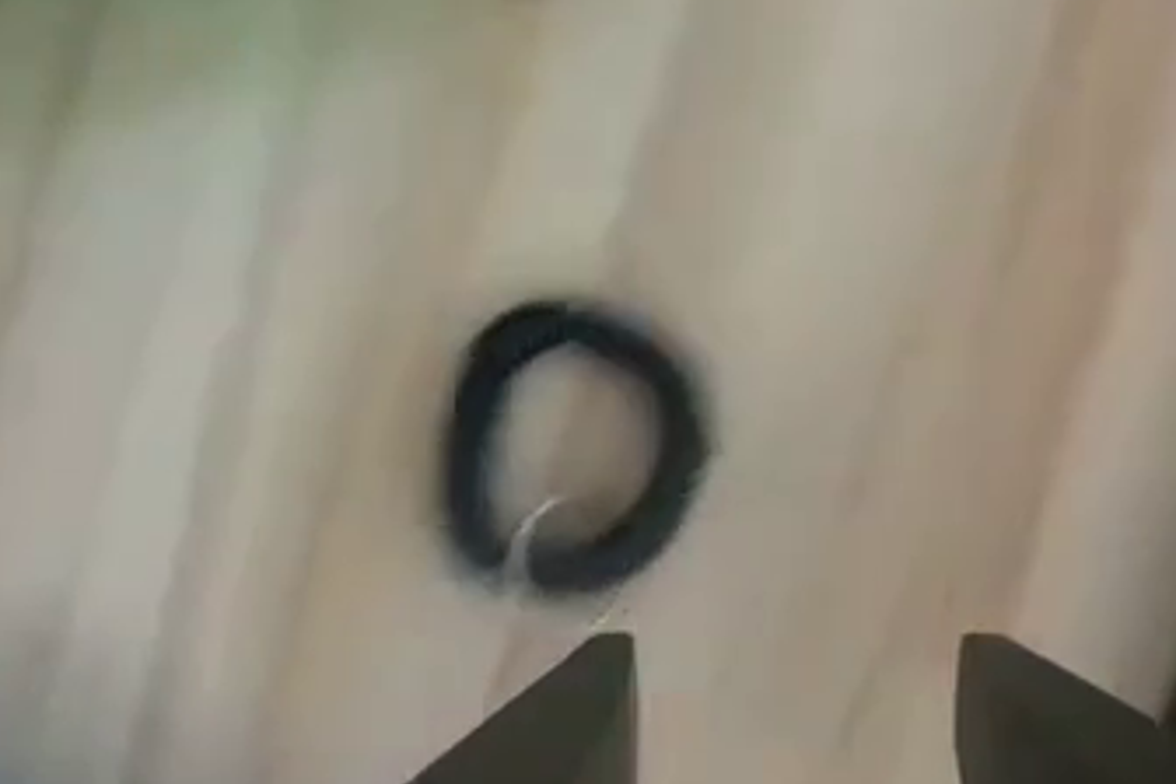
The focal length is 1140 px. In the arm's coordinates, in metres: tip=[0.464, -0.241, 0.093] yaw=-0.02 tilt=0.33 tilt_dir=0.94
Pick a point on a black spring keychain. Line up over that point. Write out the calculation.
Black spring keychain: at (572, 568)
Going straight down, the gripper lands at: (657, 547)
Error right in the picture ≈ -0.015 m
Error up in the picture ≈ -0.004 m
Picture right, in the arm's axes = (cos(yaw), sin(yaw)) = (cos(-0.02), sin(-0.02)) = (1.000, -0.020)
Picture up, in the arm's axes = (-sin(yaw), cos(yaw)) = (0.020, 1.000)
Move = error right × picture right + error up × picture up = -0.015 × (1.000, -0.020) + (-0.004) × (0.020, 1.000) = (-0.015, -0.004) m
Goal = tip + move = (0.464, -0.241) + (-0.015, -0.004) = (0.449, -0.245) m
Length of the move = √((-0.015)² + (-0.004)²) = 0.016 m
Lined up before moving (within 0.02 m)? 0.016 < 0.02, so yes
